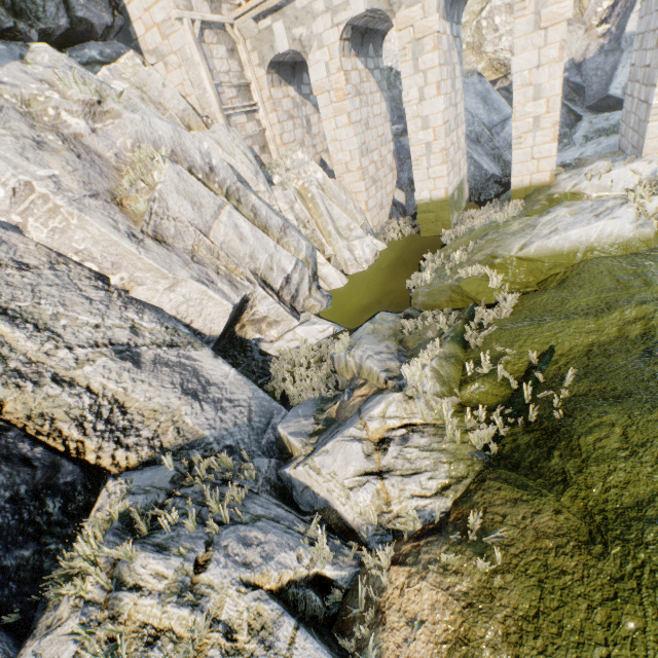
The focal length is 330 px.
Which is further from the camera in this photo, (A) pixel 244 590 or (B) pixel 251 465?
(B) pixel 251 465

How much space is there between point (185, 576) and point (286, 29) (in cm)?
1428

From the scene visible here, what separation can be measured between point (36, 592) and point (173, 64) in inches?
526

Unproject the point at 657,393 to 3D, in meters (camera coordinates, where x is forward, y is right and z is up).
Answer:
(3.73, 3.72, -0.73)

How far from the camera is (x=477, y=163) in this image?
15336mm

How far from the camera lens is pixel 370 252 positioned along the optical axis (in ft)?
38.3

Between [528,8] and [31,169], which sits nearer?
[31,169]

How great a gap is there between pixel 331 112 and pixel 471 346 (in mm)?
10101

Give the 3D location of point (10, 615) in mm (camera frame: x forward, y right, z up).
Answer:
(3180, -3075, -2767)

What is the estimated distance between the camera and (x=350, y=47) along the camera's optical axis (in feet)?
35.9

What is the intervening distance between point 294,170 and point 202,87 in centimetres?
370

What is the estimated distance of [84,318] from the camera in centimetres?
569

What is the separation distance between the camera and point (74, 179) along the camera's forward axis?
6.32 m

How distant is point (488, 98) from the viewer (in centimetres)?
1811

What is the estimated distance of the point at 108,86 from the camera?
8.02 m

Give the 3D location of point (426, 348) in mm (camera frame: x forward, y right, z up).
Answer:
(6254, 1847, -362)

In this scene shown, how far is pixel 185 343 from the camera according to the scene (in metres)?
6.55

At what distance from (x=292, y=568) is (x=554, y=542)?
2.69 meters

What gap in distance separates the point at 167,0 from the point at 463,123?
10.5 meters

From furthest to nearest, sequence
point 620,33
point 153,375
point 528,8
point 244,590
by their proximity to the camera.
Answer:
point 620,33, point 528,8, point 153,375, point 244,590

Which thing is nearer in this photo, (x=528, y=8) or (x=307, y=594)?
(x=307, y=594)

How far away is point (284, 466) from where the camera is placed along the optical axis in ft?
17.7

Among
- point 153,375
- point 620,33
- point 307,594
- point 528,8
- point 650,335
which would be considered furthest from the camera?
point 620,33
